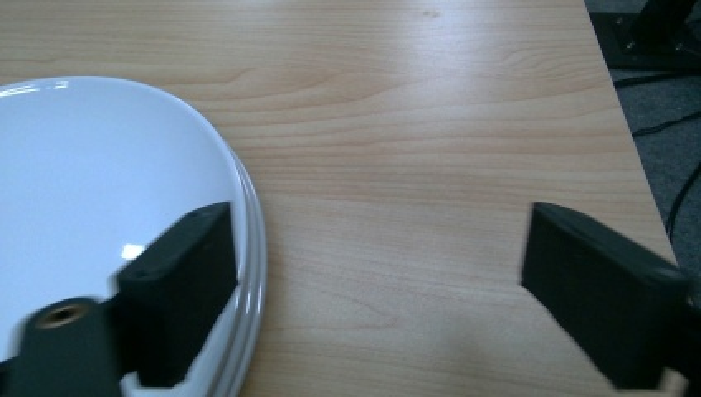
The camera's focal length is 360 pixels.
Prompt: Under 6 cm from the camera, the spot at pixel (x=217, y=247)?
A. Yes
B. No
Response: B

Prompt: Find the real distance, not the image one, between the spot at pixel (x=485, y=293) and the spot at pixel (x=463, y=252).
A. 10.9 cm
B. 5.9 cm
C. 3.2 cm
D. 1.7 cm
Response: D

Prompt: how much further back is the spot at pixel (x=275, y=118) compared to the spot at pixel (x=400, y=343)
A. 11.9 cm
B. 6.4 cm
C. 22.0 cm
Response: B

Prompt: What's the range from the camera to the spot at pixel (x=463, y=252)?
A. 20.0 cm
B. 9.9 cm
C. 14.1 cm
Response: C

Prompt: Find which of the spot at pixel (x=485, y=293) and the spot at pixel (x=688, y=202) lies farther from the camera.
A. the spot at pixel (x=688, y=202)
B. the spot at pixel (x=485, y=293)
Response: A

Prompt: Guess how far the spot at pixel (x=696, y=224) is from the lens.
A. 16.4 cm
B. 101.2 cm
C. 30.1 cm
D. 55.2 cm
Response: B

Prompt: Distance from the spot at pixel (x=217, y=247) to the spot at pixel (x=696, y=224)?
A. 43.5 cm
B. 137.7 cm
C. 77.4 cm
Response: B

